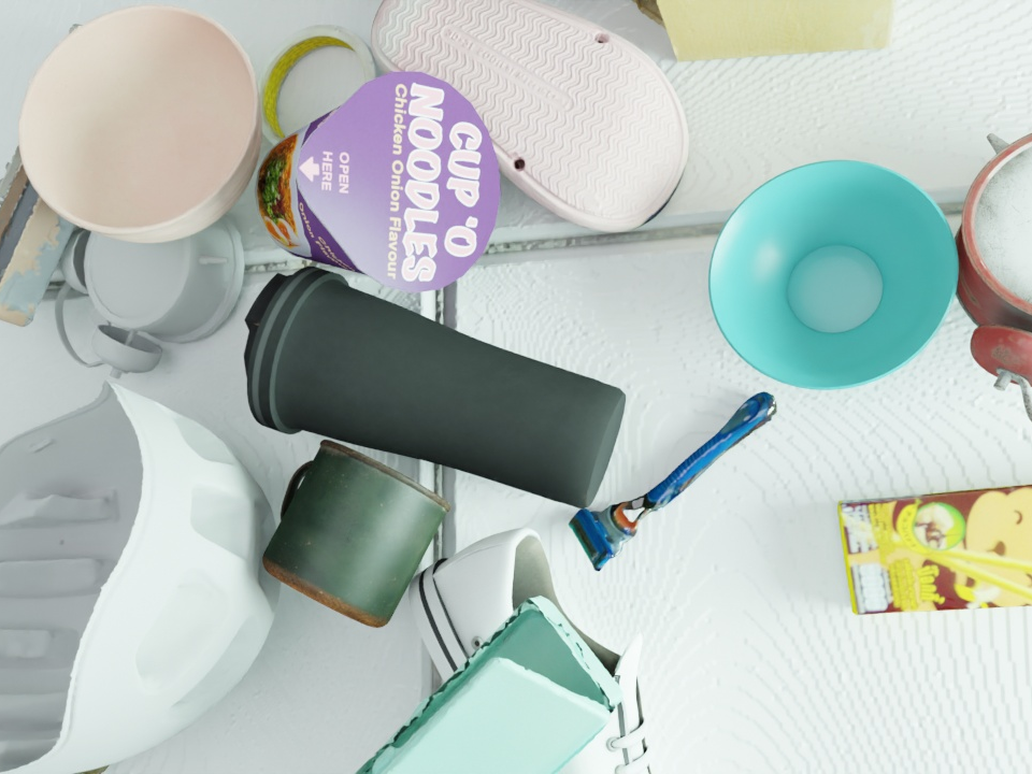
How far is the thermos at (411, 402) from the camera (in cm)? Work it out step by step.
Edges: (247, 332), (617, 438)
Physical size parallel to the image plane ≈ 23.2 cm
Apparent size = sqrt((617 - 247)^2 + (438 - 332)^2) = 385 px
Focal length ≈ 990 px
Depth = focal length * physical size / apparent size = 990 * 23.2 / 385 = 59.7 cm
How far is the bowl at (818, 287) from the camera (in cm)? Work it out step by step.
Edges: (708, 273), (957, 273)
Physical size parallel to the image plane ≈ 13.5 cm
Apparent size = 957 - 708 = 249 px
Depth = focal length * physical size / apparent size = 990 * 13.5 / 249 = 53.7 cm
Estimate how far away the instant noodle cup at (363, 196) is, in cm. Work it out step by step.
Edges: (256, 182), (501, 182)
Physical size parallel to the image plane ≈ 14.8 cm
Apparent size = 501 - 256 = 245 px
Depth = focal length * physical size / apparent size = 990 * 14.8 / 245 = 59.8 cm
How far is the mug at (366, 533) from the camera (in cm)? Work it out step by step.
Edges: (283, 497), (418, 569)
Physical size parallel to the image plane ≈ 8.9 cm
Apparent size = sqrt((418 - 283)^2 + (569 - 497)^2) = 153 px
Depth = focal length * physical size / apparent size = 990 * 8.9 / 153 = 57.6 cm
